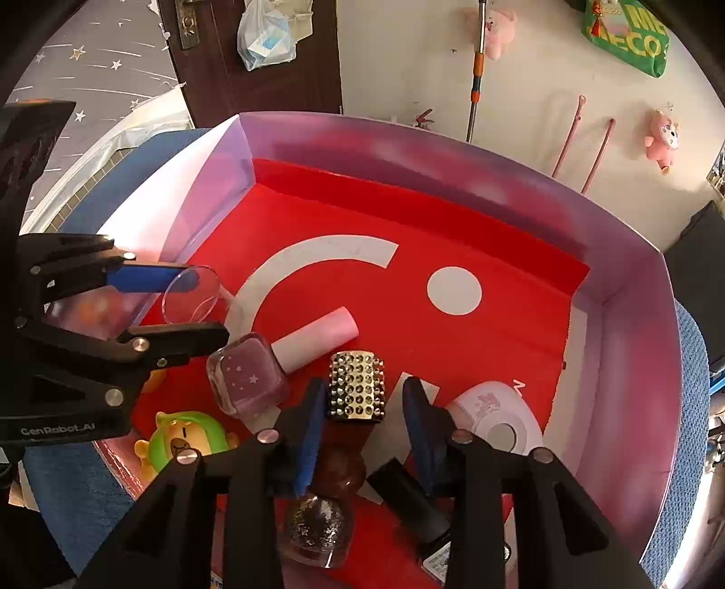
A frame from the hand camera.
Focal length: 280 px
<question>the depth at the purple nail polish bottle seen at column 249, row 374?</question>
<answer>The camera is 11.8 cm from the purple nail polish bottle seen at column 249, row 374.</answer>
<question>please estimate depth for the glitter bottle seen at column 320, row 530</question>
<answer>Roughly 8.2 cm from the viewpoint.</answer>
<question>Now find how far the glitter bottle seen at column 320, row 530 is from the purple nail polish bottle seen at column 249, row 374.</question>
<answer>Estimated: 7.5 cm.</answer>
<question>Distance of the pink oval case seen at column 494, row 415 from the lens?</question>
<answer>Close to 9.9 cm.</answer>
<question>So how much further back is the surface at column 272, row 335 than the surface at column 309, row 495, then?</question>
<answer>The surface at column 272, row 335 is 5.7 cm farther back.</answer>
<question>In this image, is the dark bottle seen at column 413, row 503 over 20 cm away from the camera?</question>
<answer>no</answer>
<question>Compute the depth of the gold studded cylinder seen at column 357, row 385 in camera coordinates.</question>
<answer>11.5 cm or so.</answer>
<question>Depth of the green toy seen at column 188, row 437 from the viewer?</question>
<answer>Maybe 9.2 cm.</answer>
